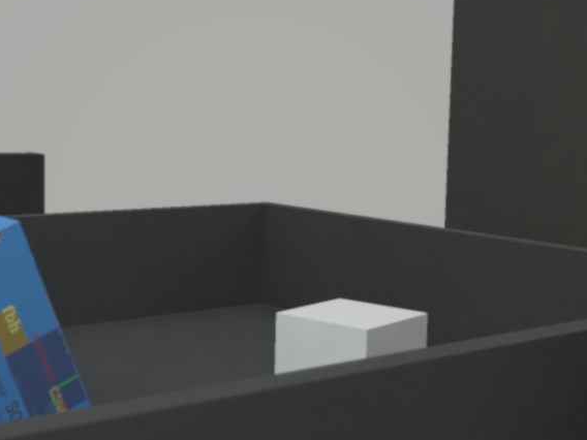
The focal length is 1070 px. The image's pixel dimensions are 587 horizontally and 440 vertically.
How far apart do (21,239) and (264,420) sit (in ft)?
0.408

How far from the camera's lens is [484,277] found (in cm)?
60.8

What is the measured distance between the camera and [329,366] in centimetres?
30.2

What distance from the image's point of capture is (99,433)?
0.805ft

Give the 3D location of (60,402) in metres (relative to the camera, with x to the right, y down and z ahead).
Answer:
(-0.082, 0.064, 0.372)

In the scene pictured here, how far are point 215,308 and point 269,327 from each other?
7.0 centimetres

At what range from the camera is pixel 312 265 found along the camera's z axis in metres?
0.724

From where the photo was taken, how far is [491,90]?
6.847 ft

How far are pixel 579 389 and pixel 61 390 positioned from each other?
0.177 m

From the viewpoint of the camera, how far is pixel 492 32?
6.817 feet

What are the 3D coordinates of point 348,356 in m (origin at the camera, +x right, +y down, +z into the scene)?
(0.024, 0.059, 0.464)

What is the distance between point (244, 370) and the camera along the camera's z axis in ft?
1.898

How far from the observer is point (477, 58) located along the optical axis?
6.933ft

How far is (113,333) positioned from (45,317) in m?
0.298

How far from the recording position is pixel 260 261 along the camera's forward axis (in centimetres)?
76.7

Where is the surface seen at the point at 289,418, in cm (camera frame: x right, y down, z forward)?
(-0.1, 5.3, 28.2)
